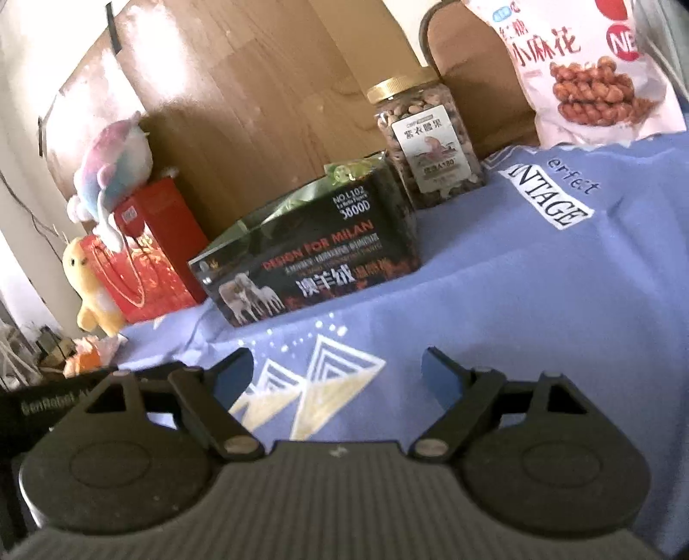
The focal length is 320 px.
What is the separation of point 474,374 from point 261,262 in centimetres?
20.9

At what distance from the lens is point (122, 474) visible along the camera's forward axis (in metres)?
0.041

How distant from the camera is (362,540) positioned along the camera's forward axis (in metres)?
0.035

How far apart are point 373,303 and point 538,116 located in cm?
33.5

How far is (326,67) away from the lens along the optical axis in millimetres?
364

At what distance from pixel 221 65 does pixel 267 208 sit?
0.784 ft

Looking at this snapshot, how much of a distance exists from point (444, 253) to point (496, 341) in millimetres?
112

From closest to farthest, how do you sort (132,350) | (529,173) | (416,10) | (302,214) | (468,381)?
1. (468,381)
2. (302,214)
3. (529,173)
4. (416,10)
5. (132,350)

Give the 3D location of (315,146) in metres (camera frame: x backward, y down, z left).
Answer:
(-0.432, -0.184, 0.029)

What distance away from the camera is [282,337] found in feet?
0.823

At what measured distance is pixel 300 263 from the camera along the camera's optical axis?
0.258 meters

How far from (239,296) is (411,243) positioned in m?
0.162

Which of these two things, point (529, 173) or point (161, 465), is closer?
point (161, 465)

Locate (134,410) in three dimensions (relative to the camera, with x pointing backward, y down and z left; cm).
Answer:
(-6.1, 3.2, 4.8)

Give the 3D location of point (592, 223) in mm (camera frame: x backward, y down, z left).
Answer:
(-165, -36, -174)

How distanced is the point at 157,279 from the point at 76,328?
43.9cm

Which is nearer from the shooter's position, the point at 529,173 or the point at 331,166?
the point at 529,173

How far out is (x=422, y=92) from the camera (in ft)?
0.962

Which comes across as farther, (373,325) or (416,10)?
(416,10)

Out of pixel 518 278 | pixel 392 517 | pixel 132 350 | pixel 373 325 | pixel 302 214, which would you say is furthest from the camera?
pixel 132 350

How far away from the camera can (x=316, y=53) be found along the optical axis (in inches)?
13.88

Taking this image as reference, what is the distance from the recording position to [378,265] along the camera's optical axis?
24.5 cm

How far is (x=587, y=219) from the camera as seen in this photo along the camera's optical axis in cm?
17.1
